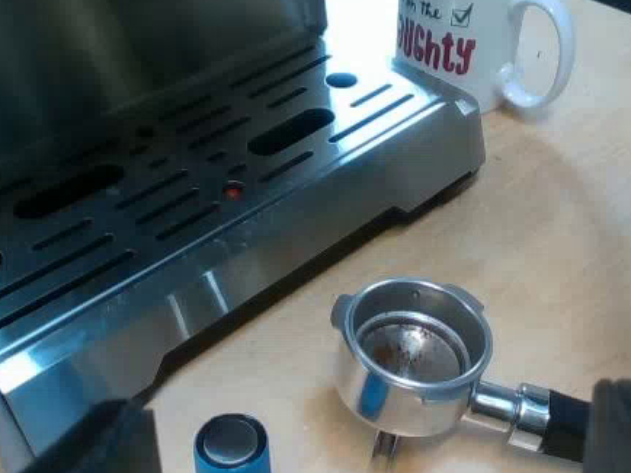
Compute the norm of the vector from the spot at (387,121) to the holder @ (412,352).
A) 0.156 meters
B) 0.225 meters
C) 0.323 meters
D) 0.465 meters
A
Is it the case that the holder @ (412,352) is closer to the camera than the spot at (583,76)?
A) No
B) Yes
B
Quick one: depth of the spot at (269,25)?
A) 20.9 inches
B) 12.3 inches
A
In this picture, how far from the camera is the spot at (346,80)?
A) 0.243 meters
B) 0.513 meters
B
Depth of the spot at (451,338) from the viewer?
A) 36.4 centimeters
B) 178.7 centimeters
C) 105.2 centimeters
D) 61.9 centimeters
A
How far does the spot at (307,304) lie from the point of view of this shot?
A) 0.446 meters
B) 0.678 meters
A
